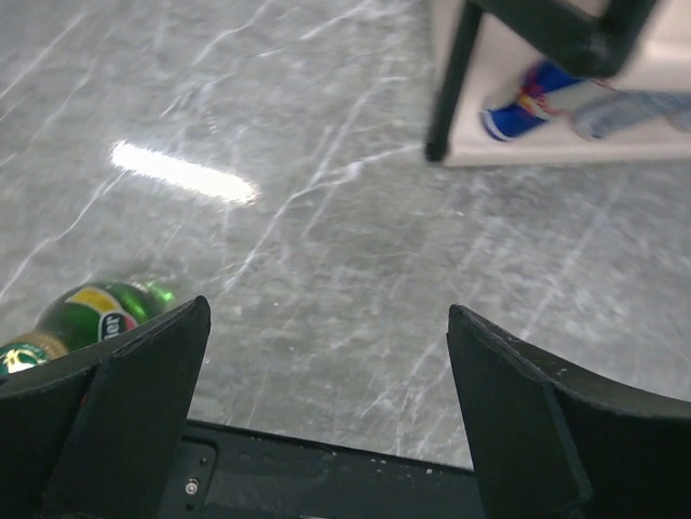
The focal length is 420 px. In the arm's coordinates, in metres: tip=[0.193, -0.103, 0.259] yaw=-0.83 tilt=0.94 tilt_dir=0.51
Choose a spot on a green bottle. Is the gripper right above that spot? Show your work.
Green bottle: pixel (99, 310)
Going straight down, the gripper lands at: (259, 285)
Gap right in the image ≈ -0.104 m
Gap up in the image ≈ -0.010 m
Image right, in the arm's axes = (cos(yaw), sin(yaw)) = (cos(-0.83), sin(-0.83)) = (0.675, -0.738)
Image up, in the arm's axes = (-sin(yaw), cos(yaw)) = (0.738, 0.675)
Move = gap right · image right + gap up · image up = -0.104 · (0.675, -0.738) + (-0.010) · (0.738, 0.675) = (-0.078, 0.070) m
Goal = tip + move = (0.193, -0.103) + (-0.078, 0.070) = (0.115, -0.033) m
Distance to move = √((-0.078)² + 0.070²) = 0.105 m
Lined up (within 0.02 m)? 0.105 ≥ 0.02, so no
